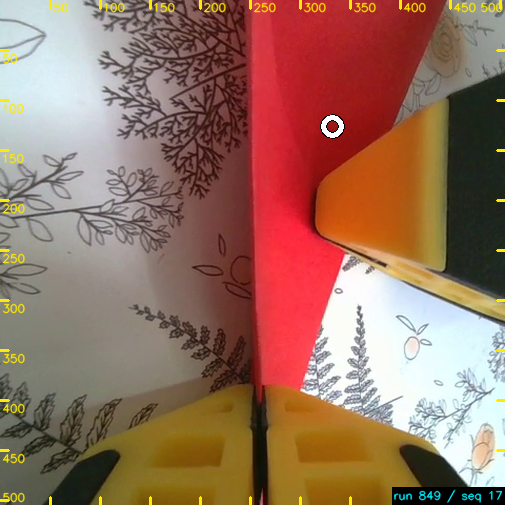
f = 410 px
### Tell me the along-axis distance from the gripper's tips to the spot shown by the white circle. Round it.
5 centimeters

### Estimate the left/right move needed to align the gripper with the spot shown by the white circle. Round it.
right 2 centimeters

